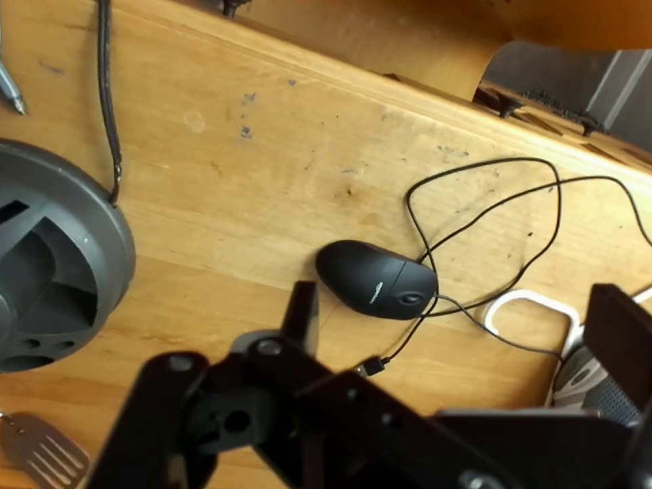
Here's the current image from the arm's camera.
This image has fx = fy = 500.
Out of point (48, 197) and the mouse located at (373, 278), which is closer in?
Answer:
point (48, 197)
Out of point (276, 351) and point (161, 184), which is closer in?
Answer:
point (276, 351)
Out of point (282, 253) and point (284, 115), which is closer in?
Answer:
point (284, 115)
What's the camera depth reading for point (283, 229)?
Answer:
16.2 inches
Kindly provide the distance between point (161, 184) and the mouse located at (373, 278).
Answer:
7.0 inches
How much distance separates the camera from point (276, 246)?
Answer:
16.5 inches
